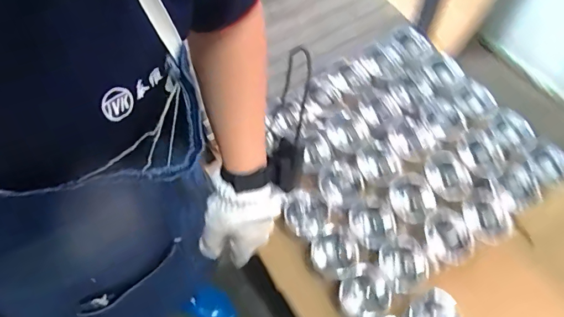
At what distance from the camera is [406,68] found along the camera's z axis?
1.07 meters

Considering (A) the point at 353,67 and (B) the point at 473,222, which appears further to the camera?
(A) the point at 353,67

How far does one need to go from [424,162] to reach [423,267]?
0.24 metres

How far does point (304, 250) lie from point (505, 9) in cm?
114.6

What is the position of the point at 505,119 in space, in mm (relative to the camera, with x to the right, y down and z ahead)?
(525, -92, 1012)

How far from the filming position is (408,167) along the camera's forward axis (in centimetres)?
93.4

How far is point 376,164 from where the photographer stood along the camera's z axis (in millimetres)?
977

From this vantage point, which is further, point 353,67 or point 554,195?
point 353,67

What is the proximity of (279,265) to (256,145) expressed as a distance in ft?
1.58

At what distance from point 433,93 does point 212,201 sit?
0.71m

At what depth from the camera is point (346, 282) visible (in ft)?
2.78

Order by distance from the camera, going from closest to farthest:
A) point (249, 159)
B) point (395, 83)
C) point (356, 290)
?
point (249, 159), point (356, 290), point (395, 83)

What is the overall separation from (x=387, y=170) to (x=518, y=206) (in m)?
0.28

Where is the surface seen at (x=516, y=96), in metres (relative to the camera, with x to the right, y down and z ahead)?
(0.841, -0.221, 1.544)

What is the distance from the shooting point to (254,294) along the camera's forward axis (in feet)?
3.85

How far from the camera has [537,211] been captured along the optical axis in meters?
0.92

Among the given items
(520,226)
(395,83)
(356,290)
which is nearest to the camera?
(356,290)

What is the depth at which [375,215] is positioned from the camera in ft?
2.95

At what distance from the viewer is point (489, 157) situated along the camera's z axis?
3.146 ft

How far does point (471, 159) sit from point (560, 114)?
726 mm

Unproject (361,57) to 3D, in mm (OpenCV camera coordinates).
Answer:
(202, -256, 1089)

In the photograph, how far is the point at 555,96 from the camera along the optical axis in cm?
146.4
